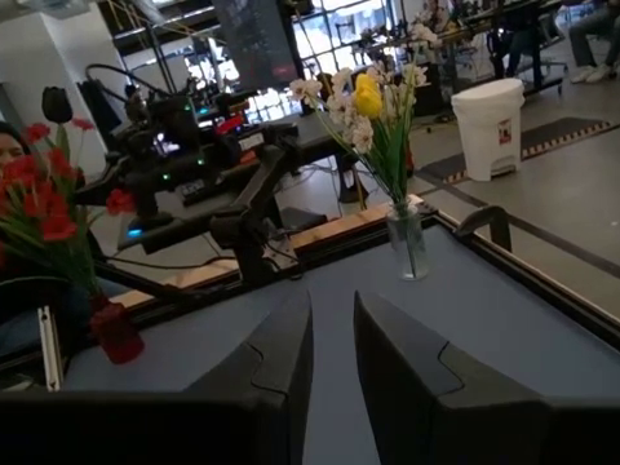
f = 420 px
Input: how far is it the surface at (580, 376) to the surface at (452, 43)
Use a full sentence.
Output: The estimated distance from the surface at (452, 43) to the surface at (580, 376) is 495.1 cm.
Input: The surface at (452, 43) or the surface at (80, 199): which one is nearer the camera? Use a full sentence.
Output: Of the surface at (80, 199) and the surface at (452, 43), the one nearer the lens is the surface at (80, 199).
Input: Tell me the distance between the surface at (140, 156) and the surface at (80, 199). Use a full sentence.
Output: The Euclidean distance from the surface at (140, 156) to the surface at (80, 199) measures 10.6 cm.
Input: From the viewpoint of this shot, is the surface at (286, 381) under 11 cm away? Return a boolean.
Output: True
